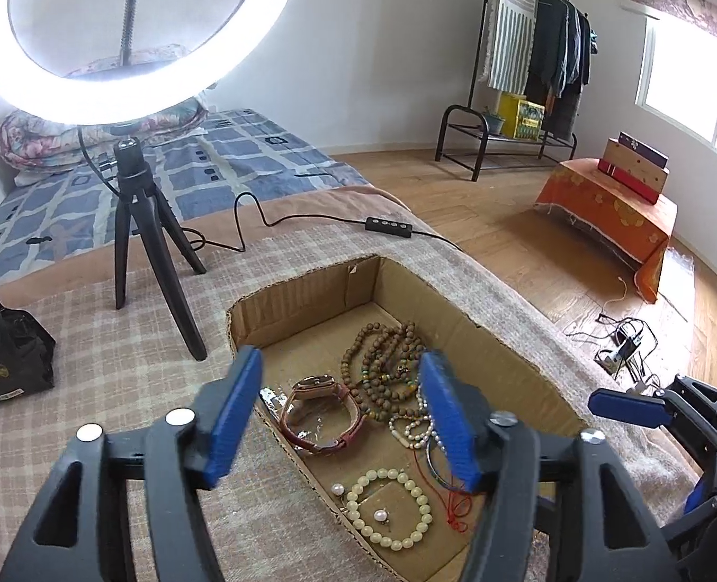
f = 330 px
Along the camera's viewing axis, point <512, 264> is 107.6 cm out.
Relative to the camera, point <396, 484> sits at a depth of 20.6 cm.
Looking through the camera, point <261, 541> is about 16.5 cm away.
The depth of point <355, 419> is 22.7 cm.
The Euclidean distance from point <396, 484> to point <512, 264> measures 104.1 cm.
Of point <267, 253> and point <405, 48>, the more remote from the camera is point <405, 48>.
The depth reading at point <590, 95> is 186.9 cm.
